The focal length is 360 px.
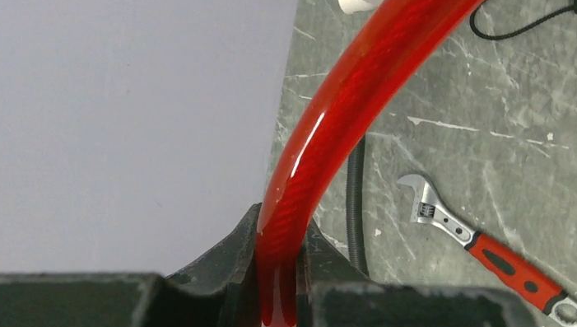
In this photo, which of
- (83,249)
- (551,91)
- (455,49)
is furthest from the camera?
(83,249)

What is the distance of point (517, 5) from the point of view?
41.4 centimetres

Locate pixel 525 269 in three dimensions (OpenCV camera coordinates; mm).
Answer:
(270, 121, 391)

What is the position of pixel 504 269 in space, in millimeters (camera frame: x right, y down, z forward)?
(254, 125, 406)

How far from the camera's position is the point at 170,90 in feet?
1.836

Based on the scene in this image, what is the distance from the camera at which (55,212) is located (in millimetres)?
497

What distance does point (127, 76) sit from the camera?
0.513 metres

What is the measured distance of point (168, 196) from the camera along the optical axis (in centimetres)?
60.4

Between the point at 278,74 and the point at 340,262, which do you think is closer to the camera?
the point at 340,262

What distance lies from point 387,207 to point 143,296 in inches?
20.80

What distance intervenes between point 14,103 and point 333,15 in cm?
48.0

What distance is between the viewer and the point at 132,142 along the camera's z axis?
0.542m

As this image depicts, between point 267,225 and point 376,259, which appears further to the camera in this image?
point 376,259

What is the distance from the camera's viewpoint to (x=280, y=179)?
8.9cm

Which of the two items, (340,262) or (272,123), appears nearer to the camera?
(340,262)

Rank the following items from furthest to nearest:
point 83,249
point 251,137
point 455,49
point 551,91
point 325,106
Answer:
point 251,137 > point 83,249 > point 455,49 > point 551,91 > point 325,106

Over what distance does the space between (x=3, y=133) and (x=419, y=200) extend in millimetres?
537

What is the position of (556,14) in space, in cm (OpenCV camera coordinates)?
(29.3, -16.3, 38.0)

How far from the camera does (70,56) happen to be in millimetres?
461

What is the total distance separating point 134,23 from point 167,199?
0.907ft

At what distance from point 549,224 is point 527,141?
0.320 ft

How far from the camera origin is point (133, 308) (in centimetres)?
3.4

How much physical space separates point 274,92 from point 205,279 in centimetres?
64.0
